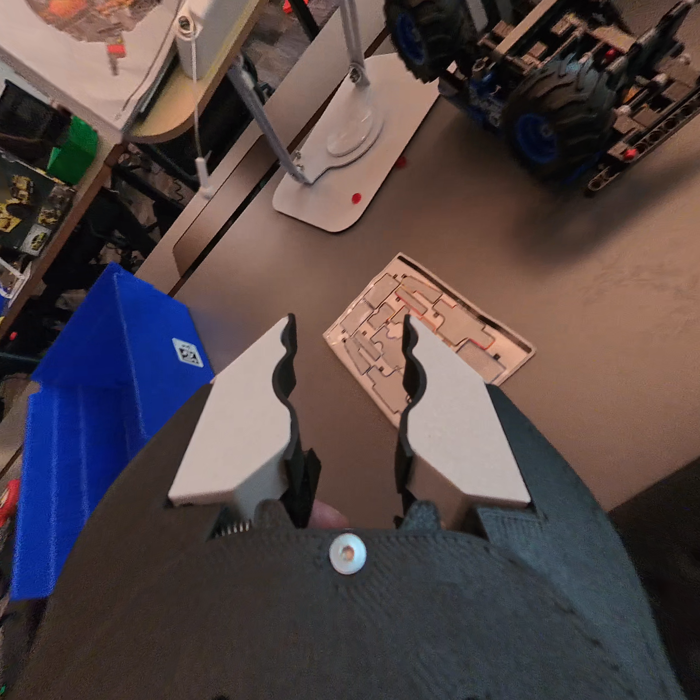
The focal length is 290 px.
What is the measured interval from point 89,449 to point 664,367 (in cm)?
56.9

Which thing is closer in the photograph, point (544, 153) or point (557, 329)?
point (544, 153)

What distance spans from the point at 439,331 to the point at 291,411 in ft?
0.560

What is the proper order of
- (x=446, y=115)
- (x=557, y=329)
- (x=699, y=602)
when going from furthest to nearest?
(x=446, y=115) → (x=557, y=329) → (x=699, y=602)

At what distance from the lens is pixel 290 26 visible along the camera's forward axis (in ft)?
7.615

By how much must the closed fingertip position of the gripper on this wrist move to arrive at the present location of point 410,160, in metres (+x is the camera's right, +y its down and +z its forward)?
(0.061, -0.175, 0.144)

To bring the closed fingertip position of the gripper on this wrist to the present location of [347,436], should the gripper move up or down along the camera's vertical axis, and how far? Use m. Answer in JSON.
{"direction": "down", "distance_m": 0.088}

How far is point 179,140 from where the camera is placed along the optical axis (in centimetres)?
116.9

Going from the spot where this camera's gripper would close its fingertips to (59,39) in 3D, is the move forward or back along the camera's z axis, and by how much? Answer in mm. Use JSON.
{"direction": "forward", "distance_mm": 28}

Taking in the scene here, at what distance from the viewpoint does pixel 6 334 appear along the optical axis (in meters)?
1.658

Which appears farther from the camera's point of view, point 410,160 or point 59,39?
point 410,160

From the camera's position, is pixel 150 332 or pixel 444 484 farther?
pixel 150 332

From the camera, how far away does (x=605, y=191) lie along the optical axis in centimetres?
19.8

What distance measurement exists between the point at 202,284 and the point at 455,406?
0.450m

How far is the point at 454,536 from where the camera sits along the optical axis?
0.168ft

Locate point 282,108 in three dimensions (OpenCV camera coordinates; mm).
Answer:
(-108, -383, 467)

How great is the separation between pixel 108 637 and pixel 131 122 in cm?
26.8

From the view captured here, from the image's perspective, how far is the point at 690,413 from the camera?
149 mm

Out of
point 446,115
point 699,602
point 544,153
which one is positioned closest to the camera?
point 699,602

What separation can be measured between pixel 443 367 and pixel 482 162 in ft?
0.797

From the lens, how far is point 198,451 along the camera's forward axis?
0.071 m

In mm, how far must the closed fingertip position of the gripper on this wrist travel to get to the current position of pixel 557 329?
140

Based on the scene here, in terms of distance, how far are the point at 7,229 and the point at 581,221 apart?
207.3 cm

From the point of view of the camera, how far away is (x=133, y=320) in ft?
1.016

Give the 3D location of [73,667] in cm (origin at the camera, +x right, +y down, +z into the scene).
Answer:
(-3.6, 4.2, 3.8)

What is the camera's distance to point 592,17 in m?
0.173

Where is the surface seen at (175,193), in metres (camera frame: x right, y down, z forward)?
(-1.404, -1.263, 2.369)
